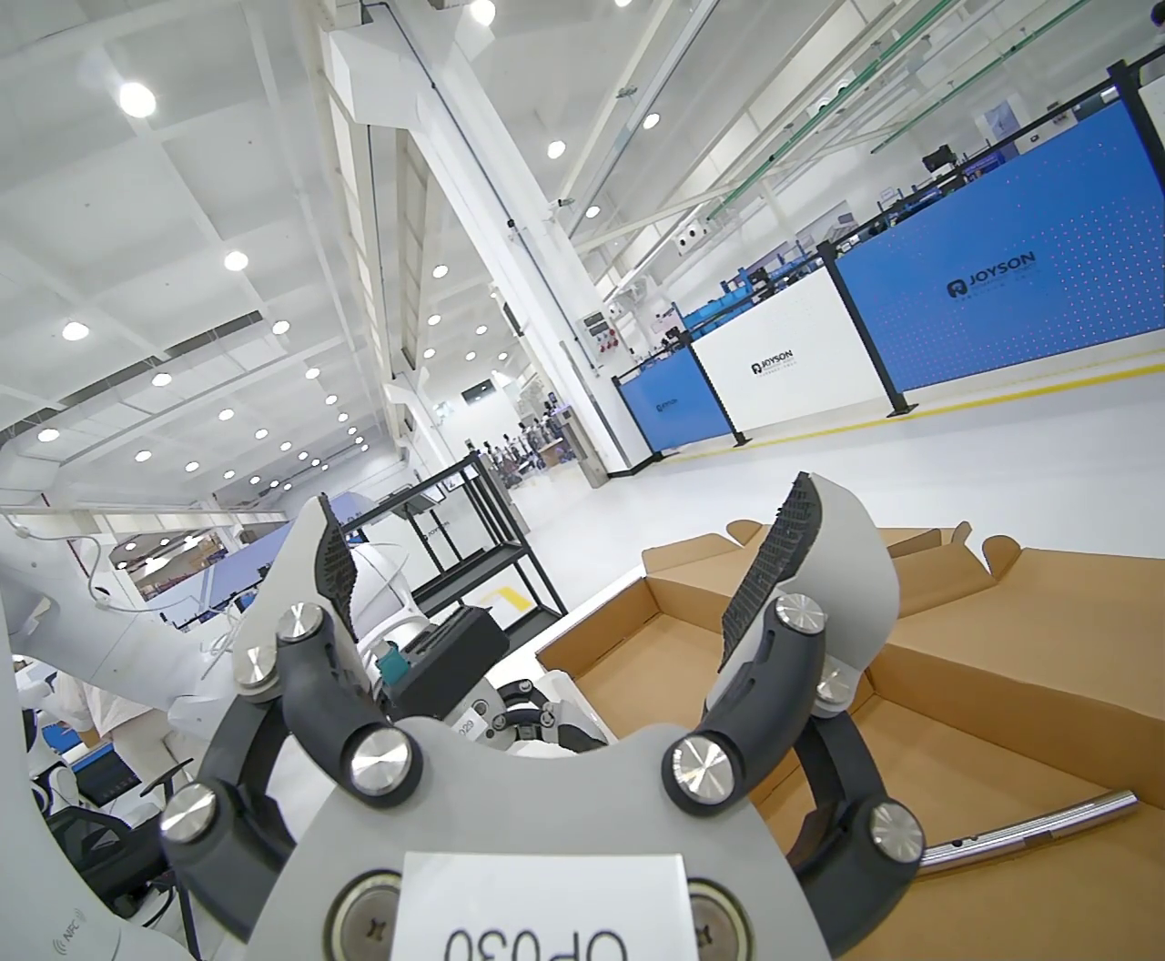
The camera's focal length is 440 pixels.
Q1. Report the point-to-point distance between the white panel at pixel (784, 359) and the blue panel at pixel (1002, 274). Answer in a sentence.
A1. The vector from the white panel at pixel (784, 359) to the blue panel at pixel (1002, 274) has a length of 116cm.

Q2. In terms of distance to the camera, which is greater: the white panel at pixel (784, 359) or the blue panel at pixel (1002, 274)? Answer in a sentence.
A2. For the white panel at pixel (784, 359) versus the blue panel at pixel (1002, 274), the deeper object is the white panel.

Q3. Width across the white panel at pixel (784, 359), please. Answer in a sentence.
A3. The true width of the white panel at pixel (784, 359) is 102cm.

